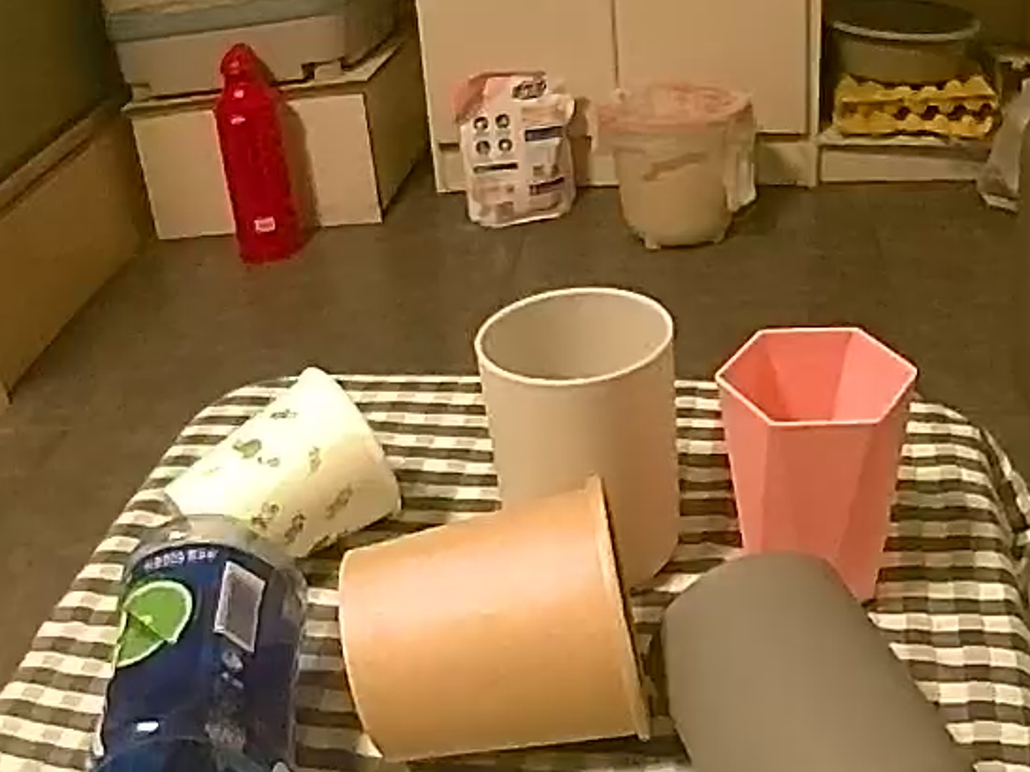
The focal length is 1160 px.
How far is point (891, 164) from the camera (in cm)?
205.7
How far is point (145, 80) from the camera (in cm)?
187.4
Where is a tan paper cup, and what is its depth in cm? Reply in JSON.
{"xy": [482, 637], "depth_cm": 34.3}
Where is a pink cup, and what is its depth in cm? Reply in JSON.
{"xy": [806, 499], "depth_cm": 39.7}
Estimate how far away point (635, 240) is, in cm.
192.6
